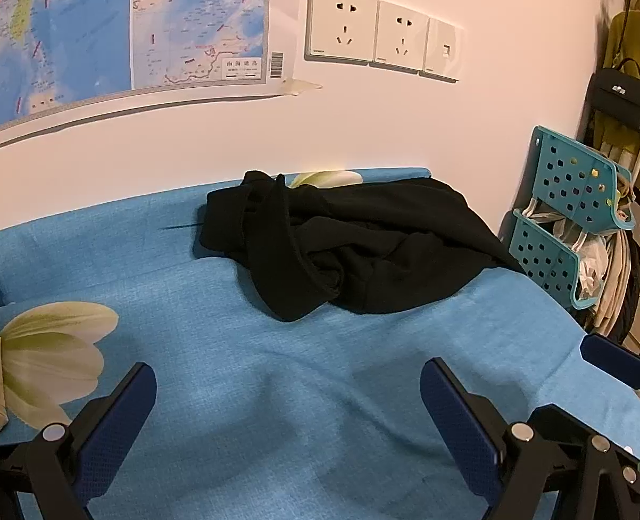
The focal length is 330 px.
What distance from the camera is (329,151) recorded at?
0.394 metres

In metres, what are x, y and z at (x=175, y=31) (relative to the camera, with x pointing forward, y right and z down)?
(0.229, -0.126, -0.215)

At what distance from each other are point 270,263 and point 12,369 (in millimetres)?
239

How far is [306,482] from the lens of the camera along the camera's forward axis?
0.160 meters

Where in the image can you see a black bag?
[626, 97]

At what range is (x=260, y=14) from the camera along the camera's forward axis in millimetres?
257

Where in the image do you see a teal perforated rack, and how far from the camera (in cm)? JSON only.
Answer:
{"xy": [566, 225], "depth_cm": 59.7}

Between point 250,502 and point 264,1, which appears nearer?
point 250,502

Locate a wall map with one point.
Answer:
(46, 11)

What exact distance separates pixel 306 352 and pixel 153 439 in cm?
12.5

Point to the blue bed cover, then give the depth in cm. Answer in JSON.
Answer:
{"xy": [232, 384], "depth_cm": 20.7}

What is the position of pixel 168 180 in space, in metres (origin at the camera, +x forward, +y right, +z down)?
(0.318, -0.159, -0.086)

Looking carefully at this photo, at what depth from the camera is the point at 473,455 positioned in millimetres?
70

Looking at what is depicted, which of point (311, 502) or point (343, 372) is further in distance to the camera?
point (343, 372)

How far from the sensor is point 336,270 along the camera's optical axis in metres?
0.261

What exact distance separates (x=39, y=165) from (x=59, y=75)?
95 millimetres

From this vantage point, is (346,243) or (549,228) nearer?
(346,243)

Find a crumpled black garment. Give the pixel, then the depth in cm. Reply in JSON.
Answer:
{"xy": [355, 251], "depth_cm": 27.3}

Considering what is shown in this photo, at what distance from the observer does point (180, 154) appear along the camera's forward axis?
1.012ft

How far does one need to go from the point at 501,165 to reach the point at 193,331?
646mm

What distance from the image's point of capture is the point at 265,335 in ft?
0.801

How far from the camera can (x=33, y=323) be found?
203mm
